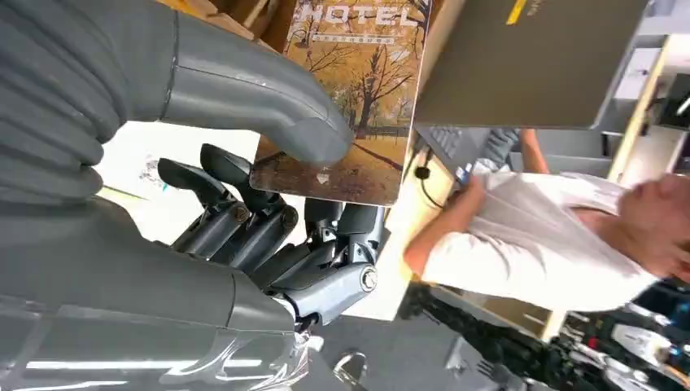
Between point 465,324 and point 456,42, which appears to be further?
point 465,324

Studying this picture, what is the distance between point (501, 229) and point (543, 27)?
37.9cm

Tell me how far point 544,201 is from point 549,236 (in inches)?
2.91

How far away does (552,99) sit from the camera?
34.1 centimetres

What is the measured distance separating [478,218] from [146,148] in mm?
614

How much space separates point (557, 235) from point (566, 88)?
1.227 ft

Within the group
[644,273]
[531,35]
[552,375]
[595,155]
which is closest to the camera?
[531,35]

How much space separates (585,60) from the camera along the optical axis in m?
0.334

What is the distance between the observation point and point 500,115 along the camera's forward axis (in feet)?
1.237

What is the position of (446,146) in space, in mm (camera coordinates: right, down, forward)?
(160, -83, 561)

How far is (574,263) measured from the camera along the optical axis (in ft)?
1.928

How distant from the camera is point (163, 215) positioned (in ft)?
0.958

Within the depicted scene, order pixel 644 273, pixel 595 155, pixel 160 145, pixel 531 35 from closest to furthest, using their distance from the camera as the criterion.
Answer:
pixel 160 145, pixel 531 35, pixel 644 273, pixel 595 155

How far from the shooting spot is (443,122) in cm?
43.2

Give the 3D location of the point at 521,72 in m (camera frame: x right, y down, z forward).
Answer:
(0.192, -0.138, 0.383)

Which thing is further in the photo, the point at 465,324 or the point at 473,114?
the point at 465,324

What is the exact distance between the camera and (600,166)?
2.363m

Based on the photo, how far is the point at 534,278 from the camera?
0.581m

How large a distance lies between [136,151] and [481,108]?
1.140 ft

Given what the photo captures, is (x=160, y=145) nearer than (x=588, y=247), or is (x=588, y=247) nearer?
(x=160, y=145)

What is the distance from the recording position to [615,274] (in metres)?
0.582

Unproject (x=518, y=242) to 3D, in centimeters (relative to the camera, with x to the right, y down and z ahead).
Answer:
(30.9, 7.9, 62.7)

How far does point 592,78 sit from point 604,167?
8.313 feet
